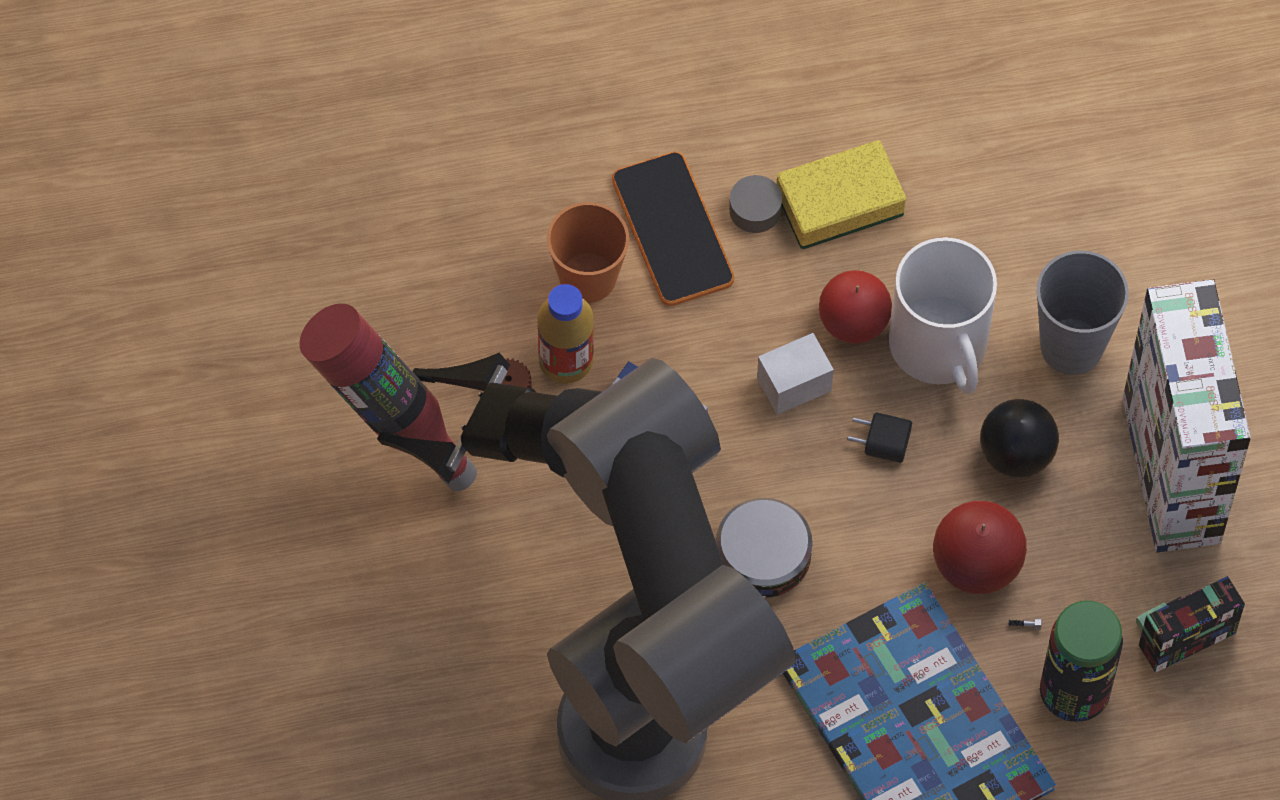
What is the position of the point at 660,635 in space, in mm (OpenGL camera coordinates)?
(16, -187, -3979)

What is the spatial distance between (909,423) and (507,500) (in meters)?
0.366

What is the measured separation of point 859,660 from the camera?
4.389 metres

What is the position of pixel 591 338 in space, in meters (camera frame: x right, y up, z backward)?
(-0.043, 0.055, -4.470)

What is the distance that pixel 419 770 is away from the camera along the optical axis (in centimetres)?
435.4

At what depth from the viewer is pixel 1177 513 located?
437.7 centimetres

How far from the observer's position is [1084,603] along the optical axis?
4279mm

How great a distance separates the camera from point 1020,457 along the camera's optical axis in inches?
174.32

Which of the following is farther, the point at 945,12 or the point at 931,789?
the point at 945,12

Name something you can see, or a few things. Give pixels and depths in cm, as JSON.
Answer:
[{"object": "phone", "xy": [672, 228], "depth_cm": 457.7}, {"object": "box", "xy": [1191, 624], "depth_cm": 434.7}]

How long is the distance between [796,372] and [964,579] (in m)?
0.249

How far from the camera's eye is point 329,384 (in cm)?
451.4

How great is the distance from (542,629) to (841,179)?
1.674 feet

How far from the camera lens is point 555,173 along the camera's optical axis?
4.609 metres

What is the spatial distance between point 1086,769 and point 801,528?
328mm

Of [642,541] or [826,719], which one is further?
[826,719]

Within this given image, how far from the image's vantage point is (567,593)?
4428 mm
